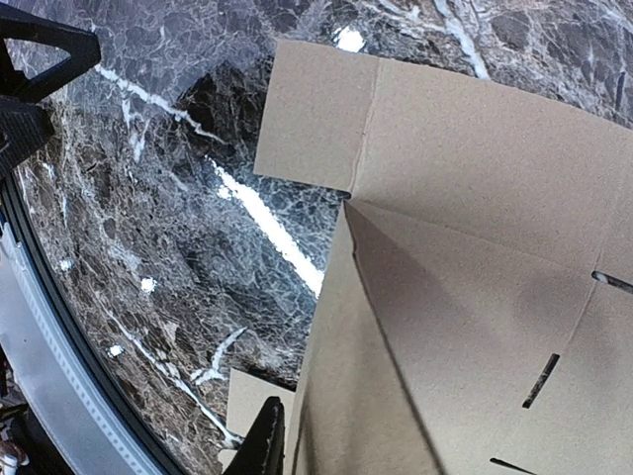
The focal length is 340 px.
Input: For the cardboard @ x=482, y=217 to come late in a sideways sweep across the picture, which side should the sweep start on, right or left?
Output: left
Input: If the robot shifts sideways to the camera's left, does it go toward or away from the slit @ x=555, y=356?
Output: away from
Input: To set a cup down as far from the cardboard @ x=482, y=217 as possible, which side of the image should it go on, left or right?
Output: left
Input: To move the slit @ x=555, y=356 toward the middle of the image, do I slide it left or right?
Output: left
